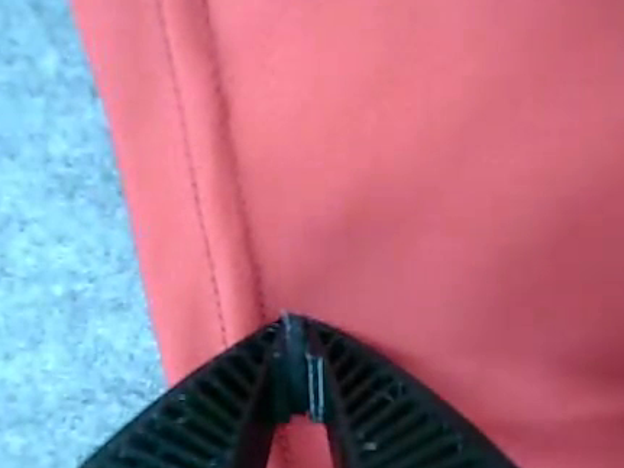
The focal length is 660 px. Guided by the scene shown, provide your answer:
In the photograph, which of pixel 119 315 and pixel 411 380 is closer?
pixel 411 380

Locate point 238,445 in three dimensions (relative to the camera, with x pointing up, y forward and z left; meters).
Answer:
(-0.030, 0.095, 0.011)

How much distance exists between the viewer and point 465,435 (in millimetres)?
94

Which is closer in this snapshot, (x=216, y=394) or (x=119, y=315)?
(x=216, y=394)

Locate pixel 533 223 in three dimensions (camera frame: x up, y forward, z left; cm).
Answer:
(0.2, 11.8, -4.0)

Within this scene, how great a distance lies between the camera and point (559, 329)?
0.403 ft

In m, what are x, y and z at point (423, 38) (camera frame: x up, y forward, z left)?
(0.034, 0.115, -0.020)

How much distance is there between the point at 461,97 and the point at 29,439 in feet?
0.390

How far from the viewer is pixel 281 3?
11.7 centimetres

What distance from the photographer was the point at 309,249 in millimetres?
128

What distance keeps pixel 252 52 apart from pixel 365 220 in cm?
3.7

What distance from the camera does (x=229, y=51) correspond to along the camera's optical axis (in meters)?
0.121

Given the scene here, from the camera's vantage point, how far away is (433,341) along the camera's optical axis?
0.127 meters

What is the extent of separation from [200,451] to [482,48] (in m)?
0.079

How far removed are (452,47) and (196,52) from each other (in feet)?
0.151

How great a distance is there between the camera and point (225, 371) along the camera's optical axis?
0.110 metres

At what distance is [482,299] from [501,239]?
0.012 m

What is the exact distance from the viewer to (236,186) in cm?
12.7

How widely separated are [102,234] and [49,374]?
35 millimetres

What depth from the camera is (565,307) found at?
122 mm
